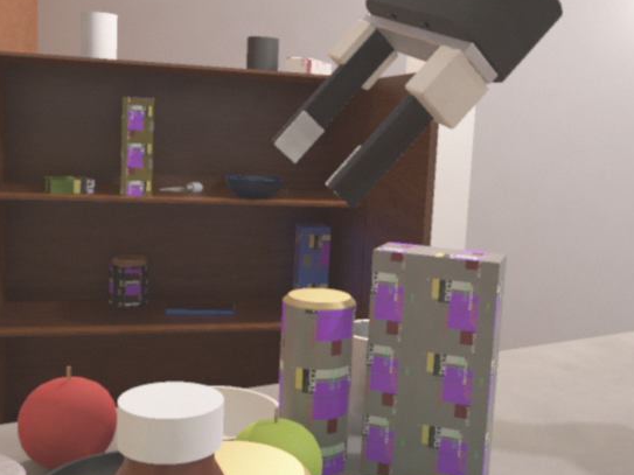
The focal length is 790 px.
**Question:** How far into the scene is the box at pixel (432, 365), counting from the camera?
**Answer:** approximately 566 mm

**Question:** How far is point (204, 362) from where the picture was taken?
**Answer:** approximately 1961 mm

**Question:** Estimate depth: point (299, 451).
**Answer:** approximately 515 mm

